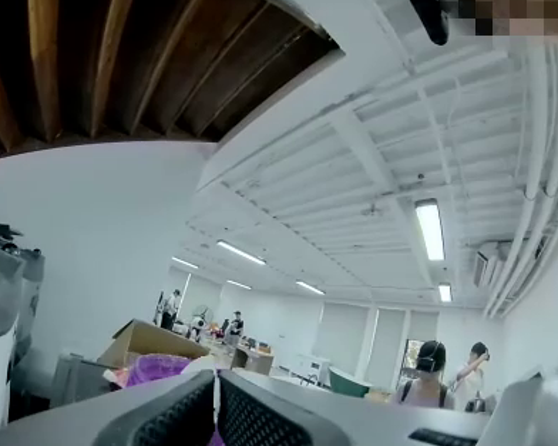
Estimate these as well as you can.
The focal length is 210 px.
pixel (x=380, y=204) depth value (meters):
2.2
pixel (x=121, y=311) to pixel (x=369, y=154) straight line (meters):
2.1
spatial distance pixel (x=121, y=237) to pixel (x=380, y=204) (meters):
2.3
